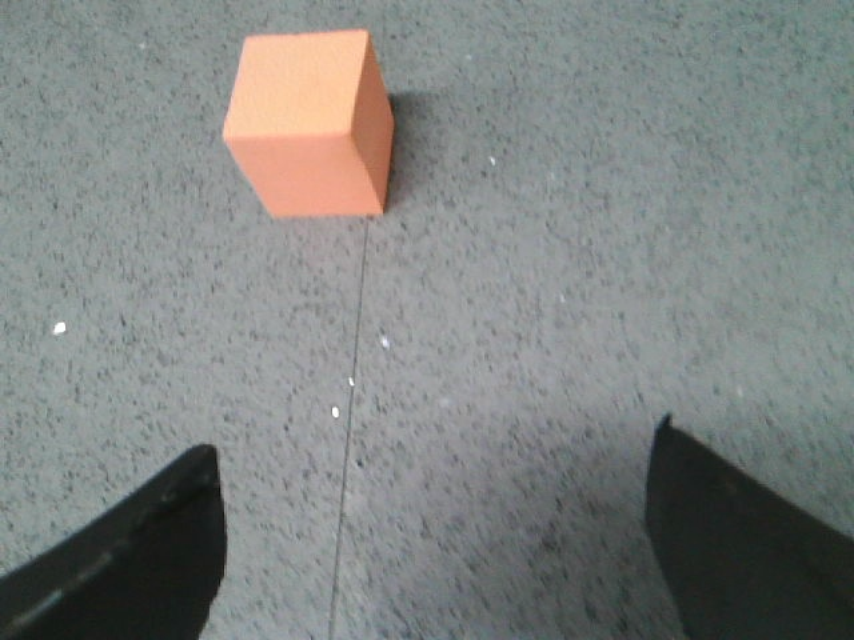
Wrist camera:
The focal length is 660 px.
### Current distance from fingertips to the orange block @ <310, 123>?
approx. 208mm

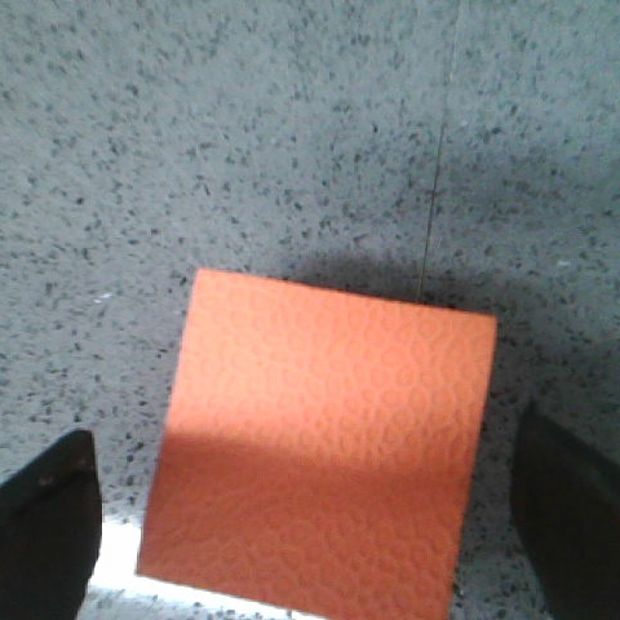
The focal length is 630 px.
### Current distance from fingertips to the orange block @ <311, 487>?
approx. 5mm

